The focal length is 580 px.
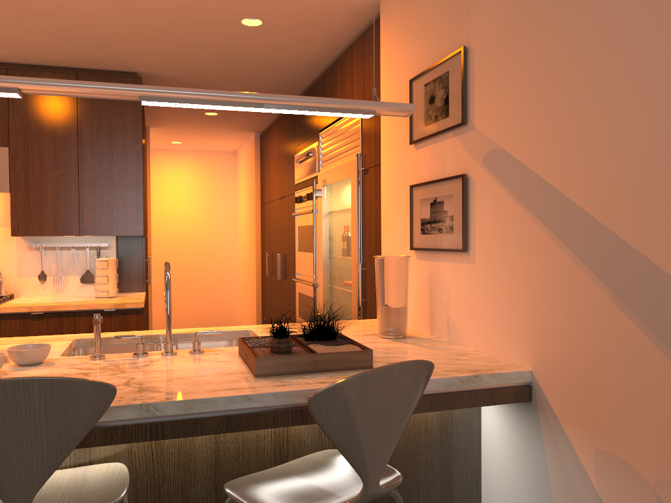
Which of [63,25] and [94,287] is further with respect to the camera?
[94,287]

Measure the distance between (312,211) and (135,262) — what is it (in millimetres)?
1579

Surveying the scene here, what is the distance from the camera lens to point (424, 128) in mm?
2539

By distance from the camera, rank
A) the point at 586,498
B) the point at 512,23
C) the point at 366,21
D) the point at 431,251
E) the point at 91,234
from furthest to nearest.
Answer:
the point at 91,234
the point at 366,21
the point at 431,251
the point at 512,23
the point at 586,498

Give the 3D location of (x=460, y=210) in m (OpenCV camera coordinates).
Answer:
(0.49, -0.16, 2.25)

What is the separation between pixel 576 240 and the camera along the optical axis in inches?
65.2

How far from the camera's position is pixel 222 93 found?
2.09 metres

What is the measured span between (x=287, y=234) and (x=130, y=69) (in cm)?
198

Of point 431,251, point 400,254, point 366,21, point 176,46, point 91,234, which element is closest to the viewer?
point 431,251

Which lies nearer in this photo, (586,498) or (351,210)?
(586,498)

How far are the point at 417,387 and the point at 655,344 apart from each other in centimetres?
58

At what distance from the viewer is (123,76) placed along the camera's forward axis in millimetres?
4274

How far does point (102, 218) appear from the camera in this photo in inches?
167

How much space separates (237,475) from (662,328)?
1327 mm

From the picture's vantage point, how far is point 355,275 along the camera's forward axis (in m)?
3.54

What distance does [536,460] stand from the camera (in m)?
1.84

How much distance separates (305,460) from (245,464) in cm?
25

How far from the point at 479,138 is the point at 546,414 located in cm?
99

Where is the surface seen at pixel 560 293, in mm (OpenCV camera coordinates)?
(668, 125, 1725)

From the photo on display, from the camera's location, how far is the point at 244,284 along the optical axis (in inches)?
303

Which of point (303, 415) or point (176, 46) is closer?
point (303, 415)

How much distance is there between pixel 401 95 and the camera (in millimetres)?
2813

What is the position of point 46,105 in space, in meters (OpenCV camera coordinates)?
(-2.05, -1.04, 4.13)
